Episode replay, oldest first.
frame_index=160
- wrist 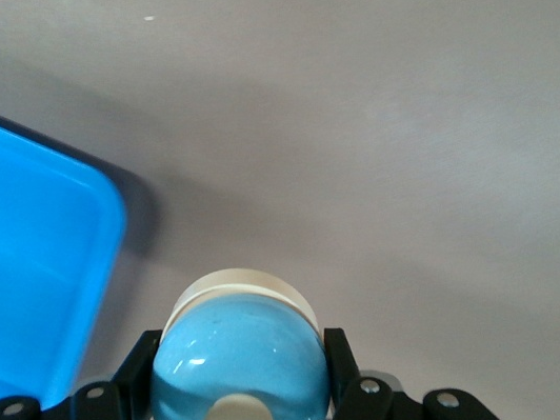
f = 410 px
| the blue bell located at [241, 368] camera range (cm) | 11 |
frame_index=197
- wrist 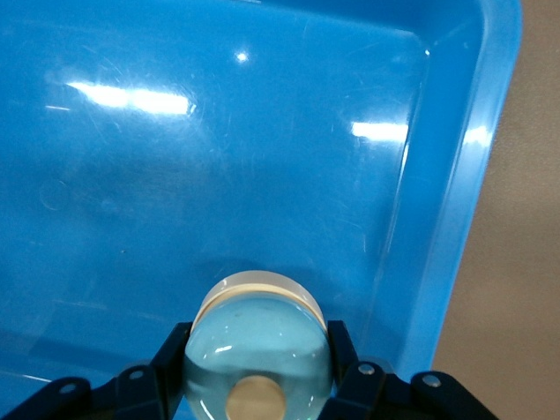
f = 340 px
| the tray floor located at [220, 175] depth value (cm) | 17 |
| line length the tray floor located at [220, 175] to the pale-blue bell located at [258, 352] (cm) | 9 |
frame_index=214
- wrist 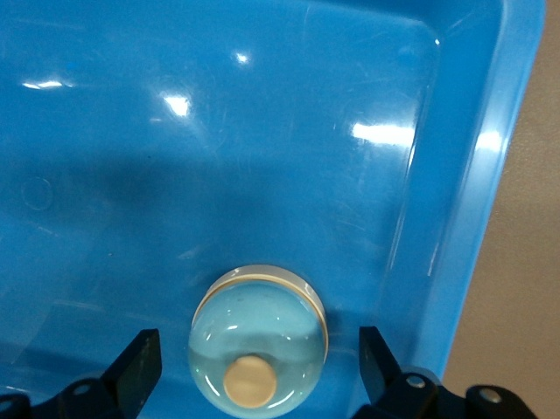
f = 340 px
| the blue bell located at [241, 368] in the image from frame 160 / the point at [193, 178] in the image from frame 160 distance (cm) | 20 |
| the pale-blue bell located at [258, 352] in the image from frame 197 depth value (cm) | 12 |
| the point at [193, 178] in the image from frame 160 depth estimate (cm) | 29 |
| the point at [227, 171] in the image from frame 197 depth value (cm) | 17 |
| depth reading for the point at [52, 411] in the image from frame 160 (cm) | 11 |
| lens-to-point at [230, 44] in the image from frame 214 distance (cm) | 15 |
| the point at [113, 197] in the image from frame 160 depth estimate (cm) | 27 |
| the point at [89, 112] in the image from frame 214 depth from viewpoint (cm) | 16 |
